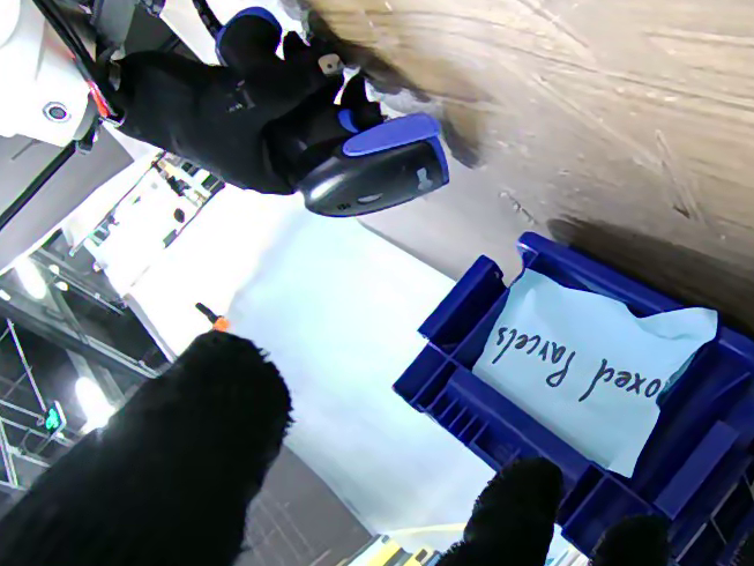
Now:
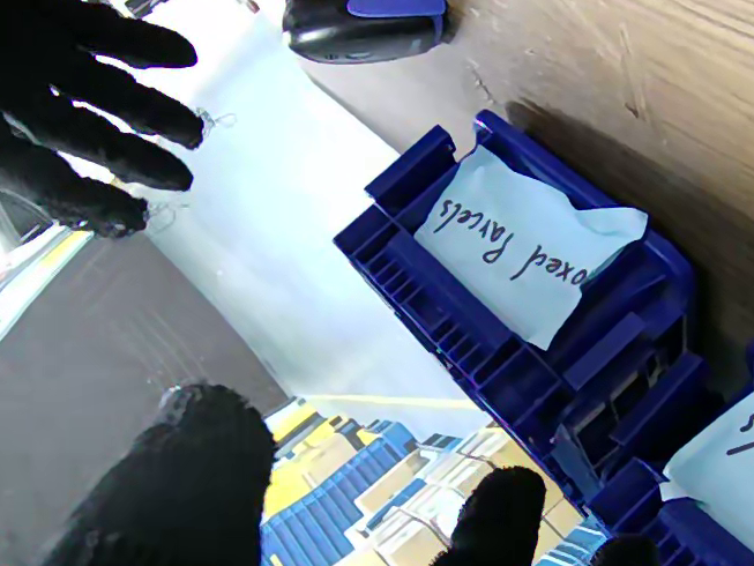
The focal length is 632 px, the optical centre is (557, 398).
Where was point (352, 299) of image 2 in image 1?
[423, 429]
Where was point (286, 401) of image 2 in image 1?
[371, 540]
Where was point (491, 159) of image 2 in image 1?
[541, 280]
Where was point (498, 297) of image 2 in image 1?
[568, 422]
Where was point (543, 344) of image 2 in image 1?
[626, 471]
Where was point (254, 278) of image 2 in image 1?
[330, 420]
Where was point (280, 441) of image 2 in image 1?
out of view
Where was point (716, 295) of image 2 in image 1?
out of view
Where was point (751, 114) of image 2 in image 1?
out of view
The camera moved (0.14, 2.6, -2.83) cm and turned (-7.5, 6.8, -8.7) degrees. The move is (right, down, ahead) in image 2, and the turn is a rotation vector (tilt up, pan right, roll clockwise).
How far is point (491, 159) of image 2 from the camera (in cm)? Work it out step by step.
In image 1: (541, 280)
Lens distortion: small
Corrected for the turn = (541, 280) rotated by (7.5, -6.8, 8.7) degrees = (489, 184)
Disparity in y = 184 − 159 = 25 px
Pixels from centre = 184 − 398 = -214 px
Depth = (focal length × move down − pixels from centre × move ahead) / disparity = (632 × 2.6 − (-214) × (-2.83)) / 25 = (1643.2 − 605.62) / 25 = 1037.58 / 25 = 41.5 cm
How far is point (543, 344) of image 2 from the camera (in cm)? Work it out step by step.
In image 1: (626, 471)
Lens distortion: small
Corrected for the turn = (626, 471) rotated by (7.5, -6.8, 8.7) degrees = (545, 392)
Disparity in y = 392 − 344 = 48 px
Pixels from centre = 392 − 398 = -6 px
Depth = (focal length × move down − pixels from centre × move ahead) / disparity = (632 × 2.6 − (-6) × (-2.83)) / 48 = (1643.2 − 16.98) / 48 = 1626.22 / 48 = 33.9 cm
